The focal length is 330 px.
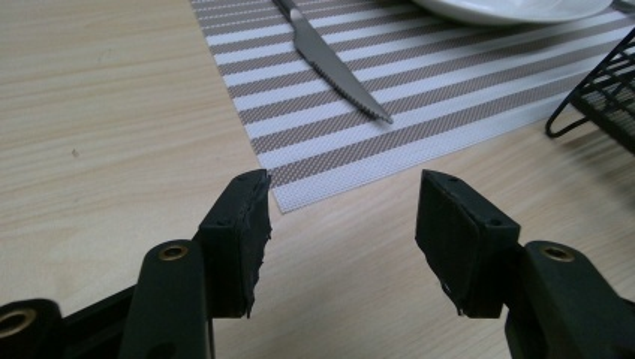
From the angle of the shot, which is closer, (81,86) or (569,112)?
(81,86)

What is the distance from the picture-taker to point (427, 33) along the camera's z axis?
0.253 m

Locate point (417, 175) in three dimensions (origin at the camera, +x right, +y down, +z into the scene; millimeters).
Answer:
(54, -2, 173)

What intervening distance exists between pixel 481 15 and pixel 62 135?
0.260m

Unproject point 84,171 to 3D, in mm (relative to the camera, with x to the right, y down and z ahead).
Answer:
(-111, -4, 155)

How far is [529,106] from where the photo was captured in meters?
0.214

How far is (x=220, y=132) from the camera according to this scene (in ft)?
0.579

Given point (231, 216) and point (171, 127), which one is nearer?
point (231, 216)

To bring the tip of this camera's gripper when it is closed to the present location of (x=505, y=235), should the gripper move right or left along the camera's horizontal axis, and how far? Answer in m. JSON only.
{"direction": "right", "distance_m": 0.030}

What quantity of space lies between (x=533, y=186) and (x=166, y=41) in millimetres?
244

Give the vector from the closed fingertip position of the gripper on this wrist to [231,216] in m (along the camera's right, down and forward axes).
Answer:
(-0.031, 0.002, -0.036)

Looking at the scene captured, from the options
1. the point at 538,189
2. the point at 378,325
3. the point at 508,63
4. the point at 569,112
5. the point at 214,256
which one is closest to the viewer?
the point at 214,256

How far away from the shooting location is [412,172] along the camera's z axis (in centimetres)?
17.3

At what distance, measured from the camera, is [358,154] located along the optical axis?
176mm

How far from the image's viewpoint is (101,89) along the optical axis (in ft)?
0.614

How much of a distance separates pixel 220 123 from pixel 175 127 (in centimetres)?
2.4

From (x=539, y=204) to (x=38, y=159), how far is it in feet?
0.831

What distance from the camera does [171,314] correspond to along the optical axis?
2.11 inches

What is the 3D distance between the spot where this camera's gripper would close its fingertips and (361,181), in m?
0.056

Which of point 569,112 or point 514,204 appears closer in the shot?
point 514,204

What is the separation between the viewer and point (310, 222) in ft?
0.497

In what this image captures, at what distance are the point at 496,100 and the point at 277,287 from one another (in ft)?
0.605

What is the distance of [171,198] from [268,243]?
0.051m

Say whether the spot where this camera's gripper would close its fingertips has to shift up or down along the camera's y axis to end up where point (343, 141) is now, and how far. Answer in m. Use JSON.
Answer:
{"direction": "up", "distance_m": 0.028}

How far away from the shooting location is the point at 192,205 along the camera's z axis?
15.0 cm

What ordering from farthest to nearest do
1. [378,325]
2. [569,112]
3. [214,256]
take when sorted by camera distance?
[569,112], [378,325], [214,256]

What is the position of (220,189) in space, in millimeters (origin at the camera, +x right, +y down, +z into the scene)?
(-46, 5, 156)
